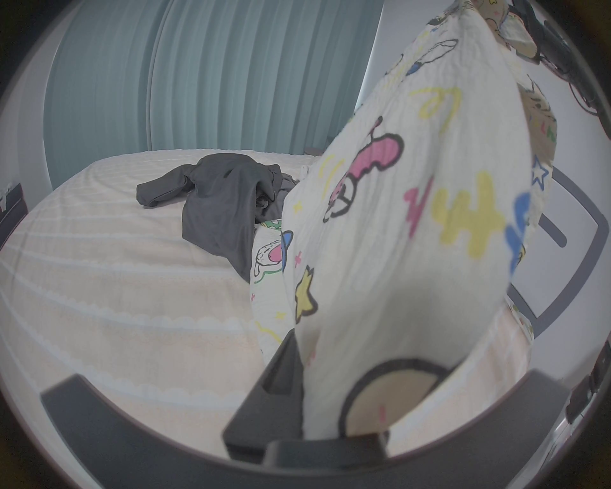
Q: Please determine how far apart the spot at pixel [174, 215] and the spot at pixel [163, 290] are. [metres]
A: 0.196 m
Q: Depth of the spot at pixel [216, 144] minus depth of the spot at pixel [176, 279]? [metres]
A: 0.912 m
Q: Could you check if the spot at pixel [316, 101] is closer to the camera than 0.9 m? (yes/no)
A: No
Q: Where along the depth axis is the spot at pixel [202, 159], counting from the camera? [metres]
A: 0.367 m
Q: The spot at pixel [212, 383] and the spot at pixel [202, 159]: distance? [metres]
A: 0.477 m
